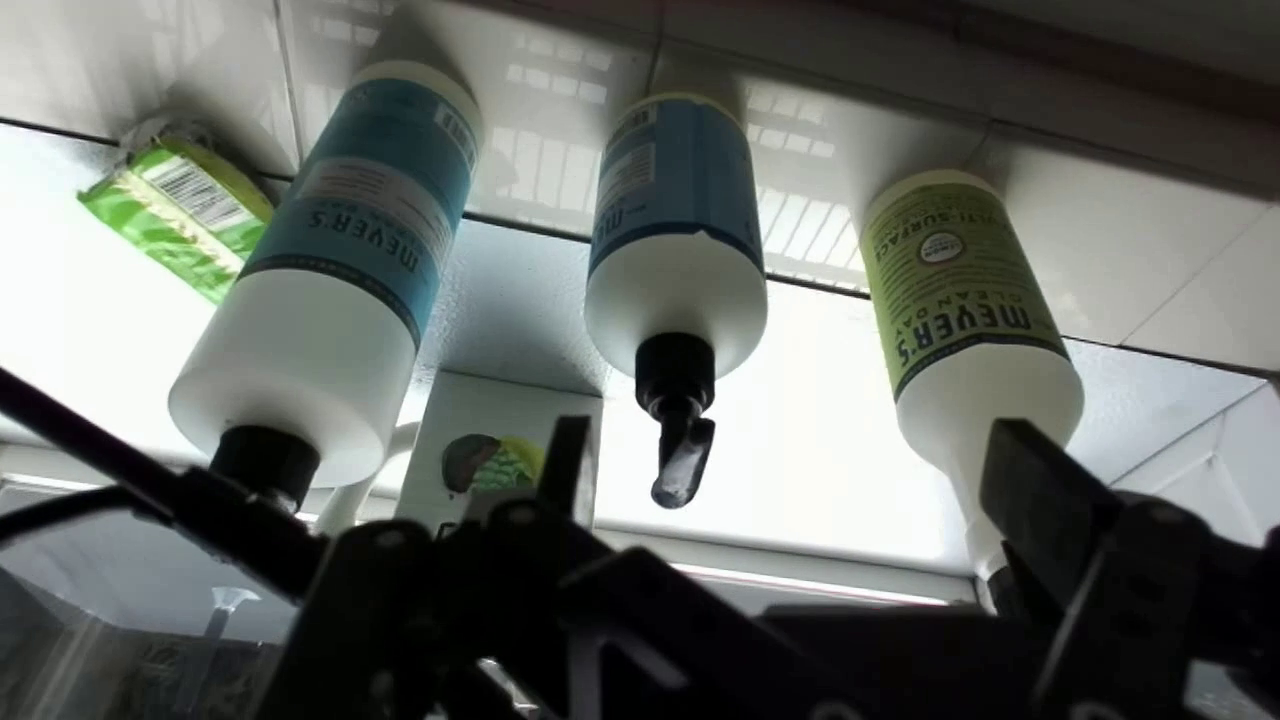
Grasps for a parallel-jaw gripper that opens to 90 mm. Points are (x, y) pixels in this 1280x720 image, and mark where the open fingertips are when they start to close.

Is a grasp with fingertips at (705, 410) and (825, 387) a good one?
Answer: No

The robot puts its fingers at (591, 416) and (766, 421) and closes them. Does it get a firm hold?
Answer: Yes

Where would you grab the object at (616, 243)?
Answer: [[590, 439], [775, 332]]

